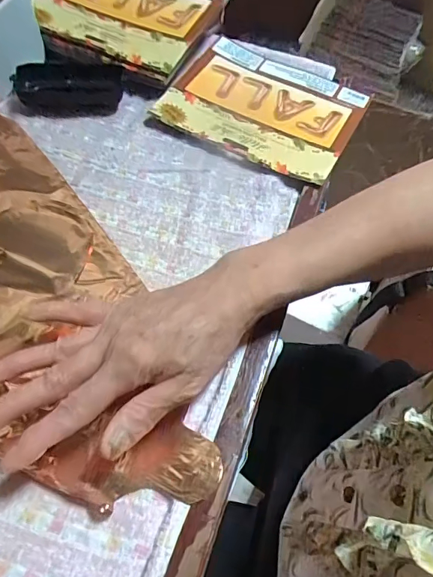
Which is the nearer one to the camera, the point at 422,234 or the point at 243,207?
the point at 422,234

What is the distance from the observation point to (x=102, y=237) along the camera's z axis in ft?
1.25

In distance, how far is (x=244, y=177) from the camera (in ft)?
1.39

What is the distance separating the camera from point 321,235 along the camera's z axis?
0.30 meters

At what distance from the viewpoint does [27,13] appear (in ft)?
1.50

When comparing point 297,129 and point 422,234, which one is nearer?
point 422,234

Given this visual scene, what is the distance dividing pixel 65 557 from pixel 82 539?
13mm

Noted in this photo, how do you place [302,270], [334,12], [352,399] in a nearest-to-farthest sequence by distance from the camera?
[302,270] → [352,399] → [334,12]

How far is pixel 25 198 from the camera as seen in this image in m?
0.39

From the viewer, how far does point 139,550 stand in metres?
0.26

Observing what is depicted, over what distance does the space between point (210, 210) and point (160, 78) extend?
167 millimetres

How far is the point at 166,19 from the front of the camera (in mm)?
486

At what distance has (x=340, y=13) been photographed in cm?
99.3

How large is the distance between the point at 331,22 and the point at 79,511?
1086 millimetres

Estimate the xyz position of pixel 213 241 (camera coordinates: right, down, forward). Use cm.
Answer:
(-0.2, -4.2, 38.8)

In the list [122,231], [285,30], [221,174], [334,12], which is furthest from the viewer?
[285,30]

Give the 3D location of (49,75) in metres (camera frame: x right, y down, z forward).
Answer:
(-0.178, -0.228, 0.465)

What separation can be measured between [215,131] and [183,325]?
25.0 cm

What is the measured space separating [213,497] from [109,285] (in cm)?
18.0

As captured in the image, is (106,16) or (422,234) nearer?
(422,234)

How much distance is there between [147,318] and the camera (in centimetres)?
28.3

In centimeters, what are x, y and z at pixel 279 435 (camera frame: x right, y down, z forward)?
(7.3, 16.9, 50.1)

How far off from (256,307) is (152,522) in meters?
0.15
